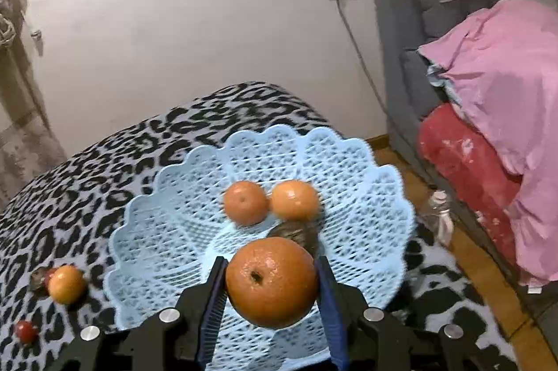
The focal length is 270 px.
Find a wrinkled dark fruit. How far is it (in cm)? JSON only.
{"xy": [302, 233], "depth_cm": 19.0}
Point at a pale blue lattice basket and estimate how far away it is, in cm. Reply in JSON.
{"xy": [172, 235], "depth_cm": 22.7}
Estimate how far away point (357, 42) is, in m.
1.087
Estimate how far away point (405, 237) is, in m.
0.137
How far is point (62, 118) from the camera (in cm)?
101.9
